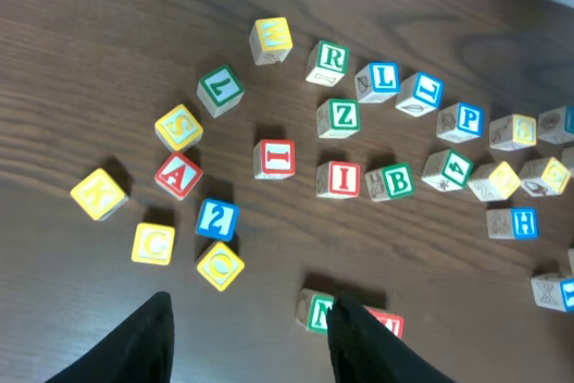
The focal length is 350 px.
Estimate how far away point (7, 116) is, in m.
0.294
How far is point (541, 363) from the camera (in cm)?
37.7
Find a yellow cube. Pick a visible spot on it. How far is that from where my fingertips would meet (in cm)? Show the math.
Where the fingertips would meet: pixel (244, 312), depth ≈ 9.5 cm
Yellow cube: pixel (220, 263), depth ≈ 28.9 cm
Forward = object depth − fingertip depth = 28.9 − 9.5 = 19.4 cm
Right of the fingertips ≈ -2.2 cm
Down from the fingertips ≈ 2.9 cm
Distance = √(forward² + right² + down²) = √(19.4² + (-2.2)² + 2.9²) = 19.7 cm
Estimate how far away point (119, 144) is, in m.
0.311
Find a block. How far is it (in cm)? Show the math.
Position in the image: (99, 196)
Edge pixels: (83, 178), (113, 211)
Apparent size = √((113 − 83)² + (211 − 178)²) = 45 px
Physical size ≈ 3.4 cm
Distance from the camera = focal length × physical size / apparent size = 350 × 3.4 / 45 = 26.4 cm
